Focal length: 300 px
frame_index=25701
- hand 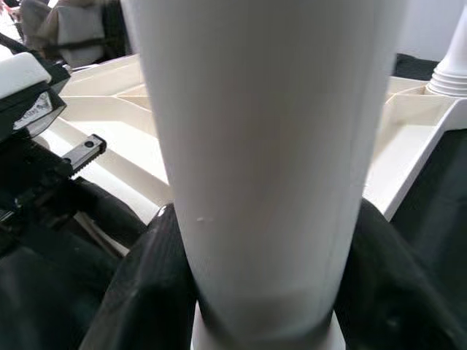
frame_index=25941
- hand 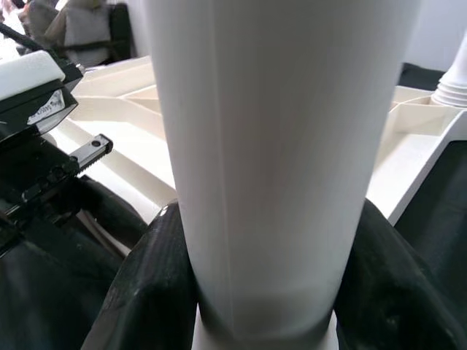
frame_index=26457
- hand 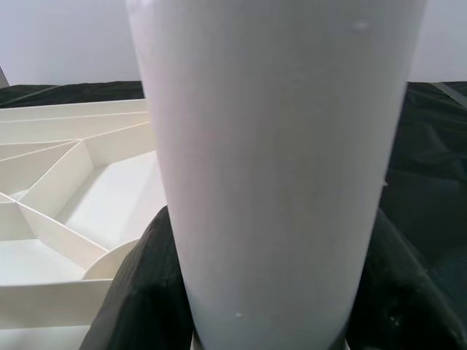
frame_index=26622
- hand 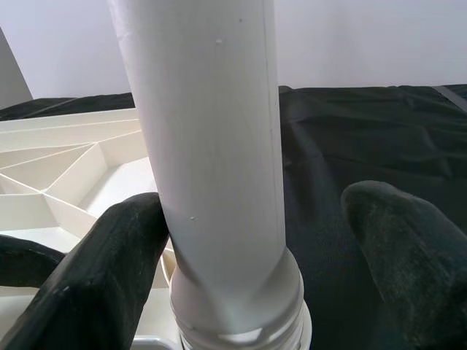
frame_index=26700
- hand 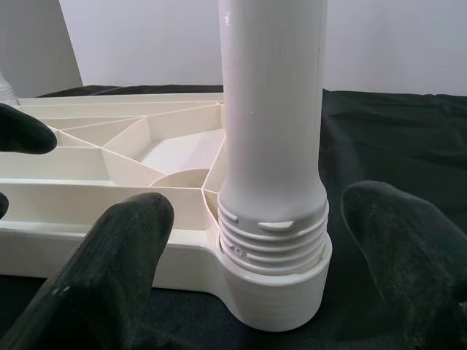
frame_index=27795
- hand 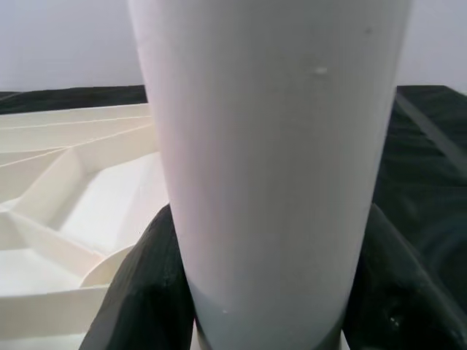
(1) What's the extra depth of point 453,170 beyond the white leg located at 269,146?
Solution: 8.8 in
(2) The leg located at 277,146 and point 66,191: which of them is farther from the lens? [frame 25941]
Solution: point 66,191
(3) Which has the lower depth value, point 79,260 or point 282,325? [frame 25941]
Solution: point 282,325
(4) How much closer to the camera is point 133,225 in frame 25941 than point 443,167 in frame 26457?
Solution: 5.3 in
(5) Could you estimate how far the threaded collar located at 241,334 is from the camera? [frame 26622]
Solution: 3.2 in
